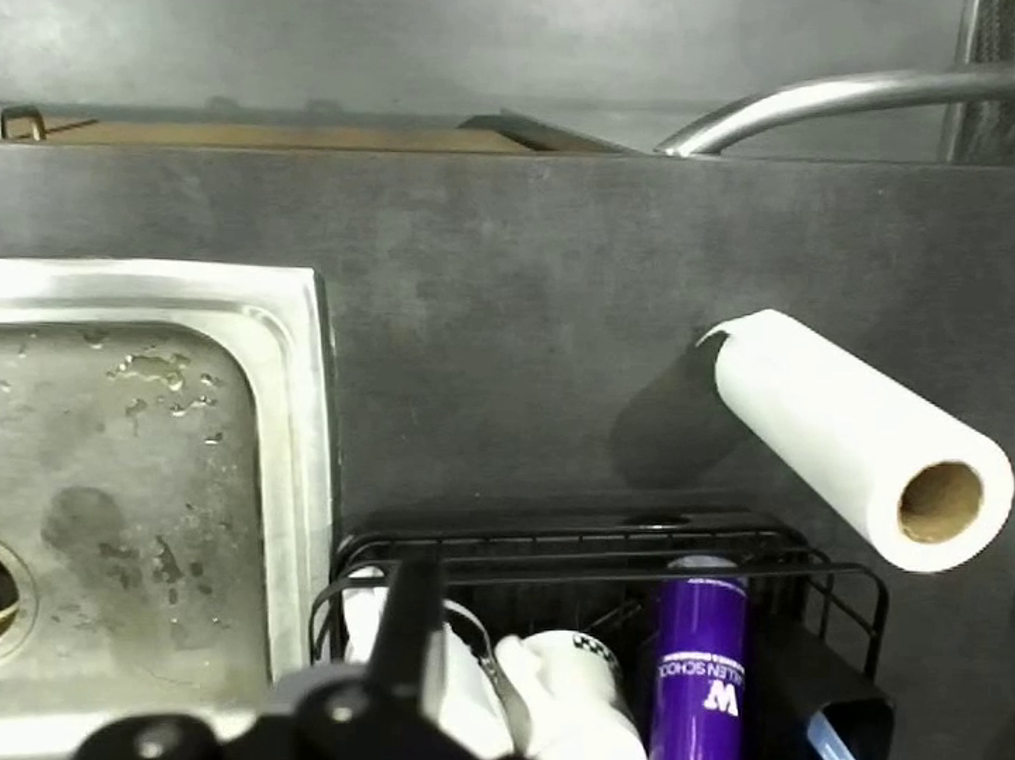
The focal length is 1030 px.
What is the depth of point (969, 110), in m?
0.698
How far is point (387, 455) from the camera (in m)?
0.603
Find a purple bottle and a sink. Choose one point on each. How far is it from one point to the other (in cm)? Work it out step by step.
Purple bottle: pixel (700, 700), depth: about 53.1 cm
Sink: pixel (300, 459), depth: about 59.0 cm
Offset in the image plane: about 25.3 cm
Depth offset = 59.0 - 53.1 = 5.9 cm
Total distance = sqrt(offset in the image plane^2 + depth offset^2) = sqrt(25.3^2 + 5.9^2) = 26.0 cm
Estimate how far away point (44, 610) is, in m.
0.743
